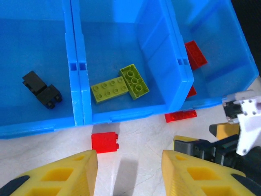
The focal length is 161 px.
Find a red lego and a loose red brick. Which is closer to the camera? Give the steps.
Red lego: at (195, 54), depth: about 37.1 cm
Loose red brick: at (104, 142), depth: about 25.9 cm
Compare the depths: 25.9 < 37.1
Closer to the camera: loose red brick
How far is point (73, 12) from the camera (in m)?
0.215
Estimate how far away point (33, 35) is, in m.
0.304
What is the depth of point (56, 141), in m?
0.268
